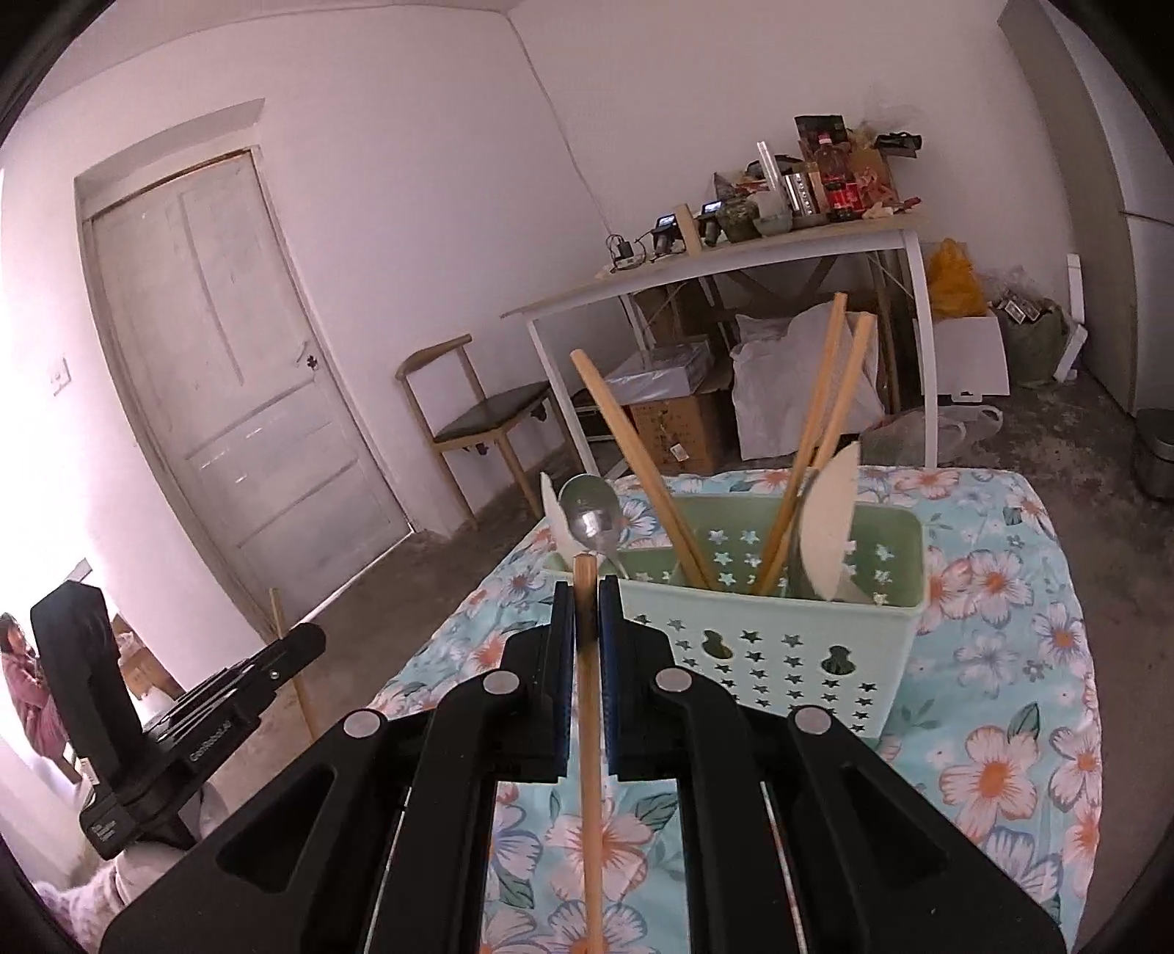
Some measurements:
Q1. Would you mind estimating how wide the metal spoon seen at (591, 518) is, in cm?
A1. For the metal spoon seen at (591, 518), the width is 3.1 cm.

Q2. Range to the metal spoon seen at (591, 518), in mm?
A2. Seen from the camera, the metal spoon seen at (591, 518) lies at a depth of 240 mm.

